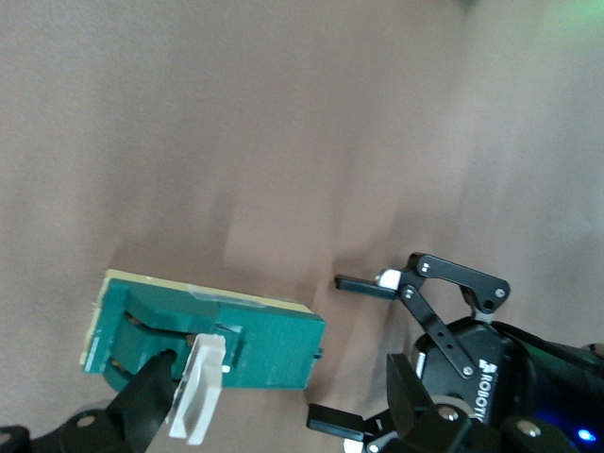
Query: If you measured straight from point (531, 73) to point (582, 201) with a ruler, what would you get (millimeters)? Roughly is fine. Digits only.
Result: 161
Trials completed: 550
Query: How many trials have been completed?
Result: 550 trials have been completed.
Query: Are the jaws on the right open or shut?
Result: Open
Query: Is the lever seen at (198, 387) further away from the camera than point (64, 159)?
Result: No
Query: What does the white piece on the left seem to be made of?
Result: Plastic
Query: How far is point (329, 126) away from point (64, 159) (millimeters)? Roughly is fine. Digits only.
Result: 144
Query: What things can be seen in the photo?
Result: A teal box-like device with a white lever, black robot gripper parts and a plain beige-brown surface.
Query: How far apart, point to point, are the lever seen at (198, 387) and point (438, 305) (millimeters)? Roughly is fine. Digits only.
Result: 226
